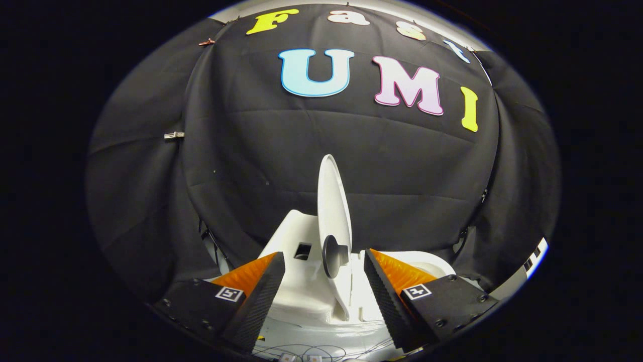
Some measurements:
Which of these two is further from the camera: the spot at (x=229, y=239), the spot at (x=254, y=136)? Use a full sentence.

Between the spot at (x=229, y=239) and the spot at (x=254, y=136), the object deeper in the scene is the spot at (x=229, y=239).

Which of these two is further from the camera: the spot at (x=227, y=241), the spot at (x=192, y=181)? Use a full sentence.

Between the spot at (x=227, y=241) and the spot at (x=192, y=181), the object deeper in the scene is the spot at (x=227, y=241).

Which of these two is further from the camera: the spot at (x=401, y=183), the spot at (x=353, y=121)? Use a full sentence.

Between the spot at (x=401, y=183) and the spot at (x=353, y=121), the object deeper in the scene is the spot at (x=401, y=183).

Compute the depth of the spot at (x=402, y=145) in camera coordinates. Use a full sentence.

The range from the camera to the spot at (x=402, y=145) is 25.9 inches.

